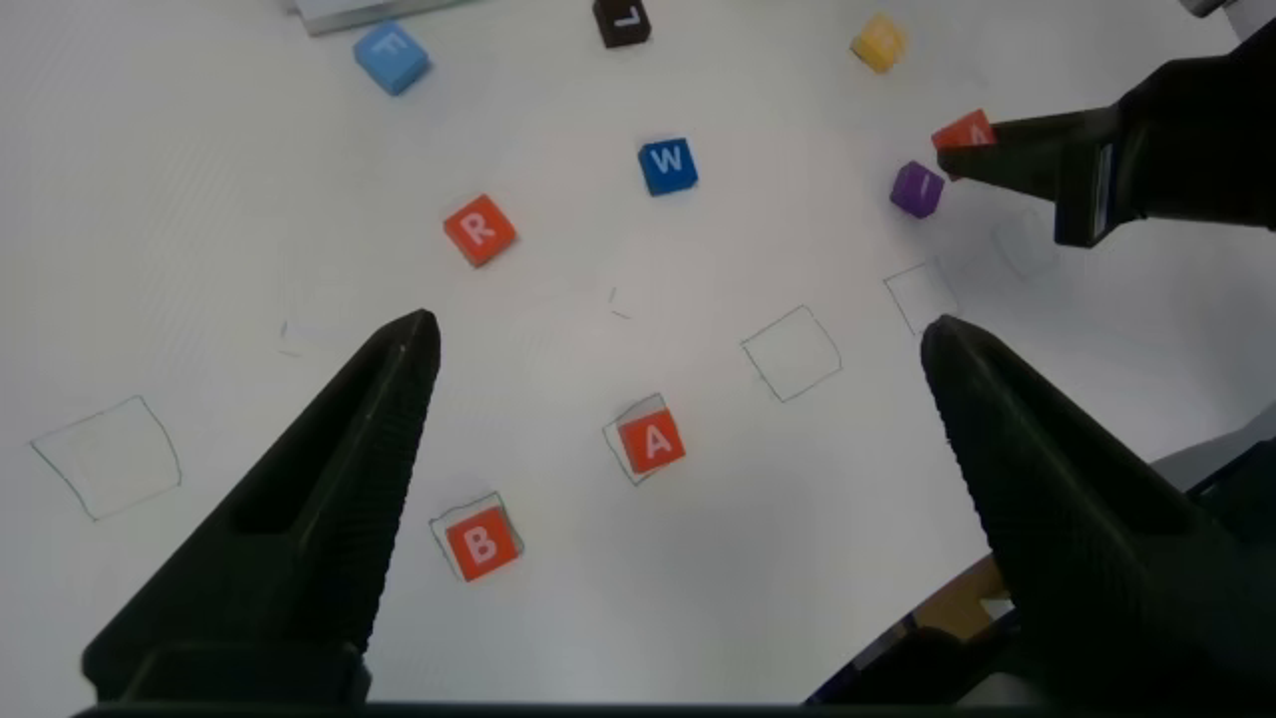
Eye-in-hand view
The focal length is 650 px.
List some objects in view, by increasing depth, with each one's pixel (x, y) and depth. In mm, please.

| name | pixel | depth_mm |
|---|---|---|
| blue letter cube | [389, 54] | 368 |
| blue letter cube | [668, 166] | 405 |
| purple letter cube | [918, 190] | 456 |
| yellow letter cube | [880, 44] | 469 |

